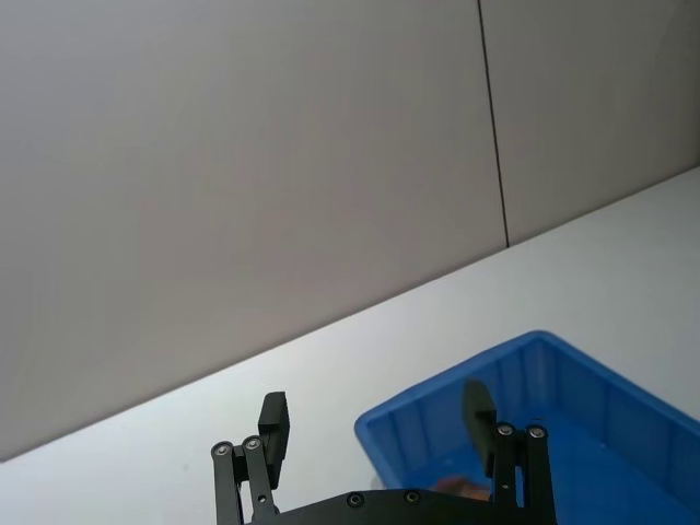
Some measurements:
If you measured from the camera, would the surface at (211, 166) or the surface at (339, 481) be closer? the surface at (339, 481)
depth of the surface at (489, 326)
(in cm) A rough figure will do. roughly 49 centimeters
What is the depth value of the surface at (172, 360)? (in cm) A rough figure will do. roughly 51 centimeters
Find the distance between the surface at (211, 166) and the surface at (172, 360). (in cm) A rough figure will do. roughly 23 centimeters
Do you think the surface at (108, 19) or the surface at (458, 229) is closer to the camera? the surface at (108, 19)
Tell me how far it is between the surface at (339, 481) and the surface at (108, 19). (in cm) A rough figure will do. roughly 47 centimeters
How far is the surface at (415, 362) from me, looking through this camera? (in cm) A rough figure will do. roughly 46 centimeters
